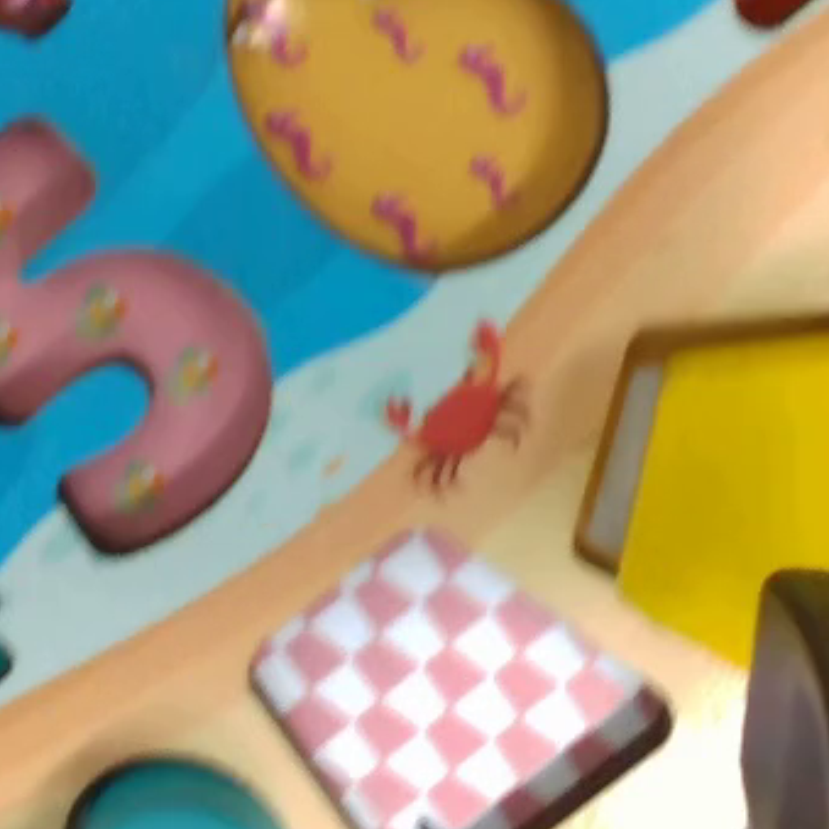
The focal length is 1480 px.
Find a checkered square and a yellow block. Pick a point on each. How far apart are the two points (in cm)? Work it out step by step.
Checkered square: at (448, 710), depth ≈ 15.0 cm
Yellow block: at (813, 448), depth ≈ 13.2 cm
Gap in the image plane ≈ 4.2 cm
Depth gap = 15.0 - 13.2 = 1.8 cm
Straight-line distance = √(gap in the image plane² + depth gap²) = √(4.2² + 1.8²) = 4.6 cm
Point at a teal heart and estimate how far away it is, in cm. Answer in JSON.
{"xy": [155, 815], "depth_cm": 14.1}
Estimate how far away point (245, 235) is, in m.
0.135
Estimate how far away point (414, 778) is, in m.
0.152
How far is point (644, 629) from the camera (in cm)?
14.5
